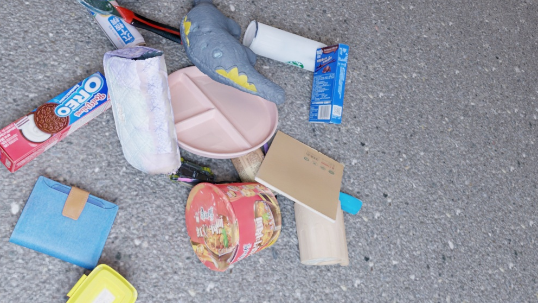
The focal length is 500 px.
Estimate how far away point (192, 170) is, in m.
0.841
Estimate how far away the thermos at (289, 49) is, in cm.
107.1
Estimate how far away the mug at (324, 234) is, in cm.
89.3
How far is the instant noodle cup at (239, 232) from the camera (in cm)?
80.6
